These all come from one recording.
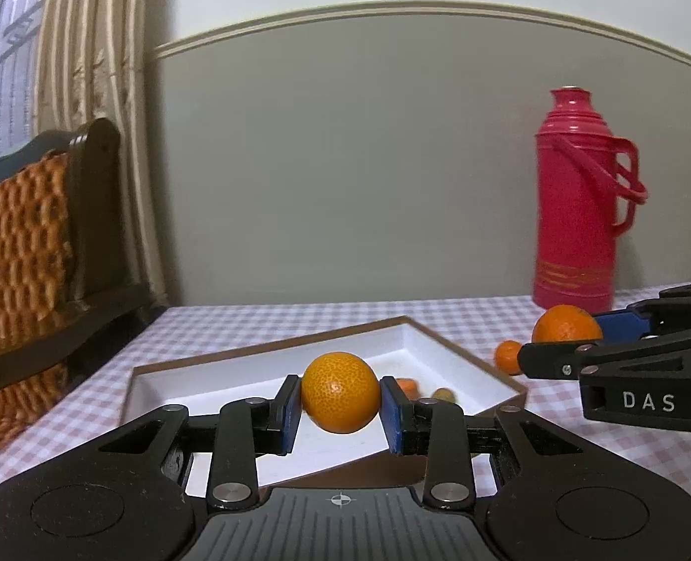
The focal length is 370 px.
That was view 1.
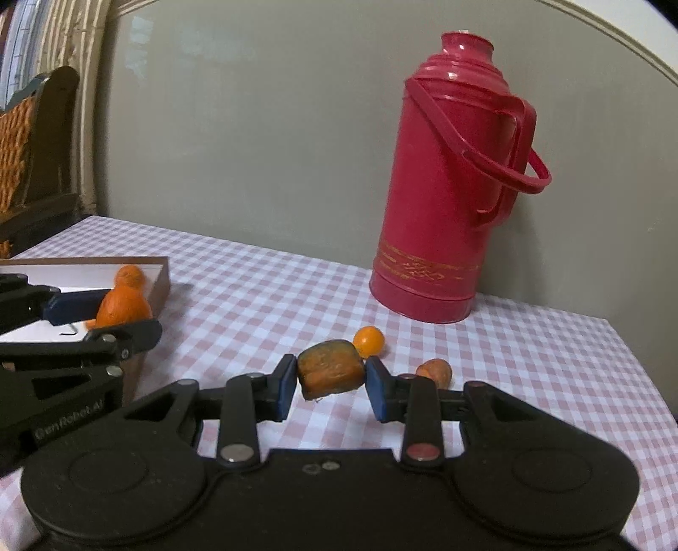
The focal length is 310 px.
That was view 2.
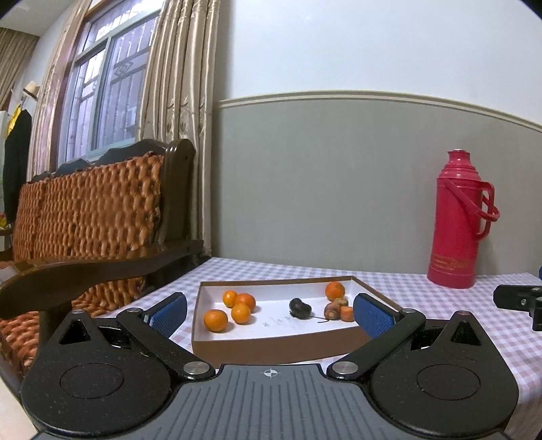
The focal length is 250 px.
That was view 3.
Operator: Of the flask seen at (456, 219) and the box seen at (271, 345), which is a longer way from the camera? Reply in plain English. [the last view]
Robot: The flask, it's more distant.
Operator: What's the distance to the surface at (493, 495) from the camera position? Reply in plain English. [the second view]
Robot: 4.1 centimeters.
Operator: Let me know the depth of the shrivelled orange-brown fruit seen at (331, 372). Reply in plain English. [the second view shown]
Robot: 13.0 centimeters or so.
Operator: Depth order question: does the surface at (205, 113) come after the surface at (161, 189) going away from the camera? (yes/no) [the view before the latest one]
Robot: No.
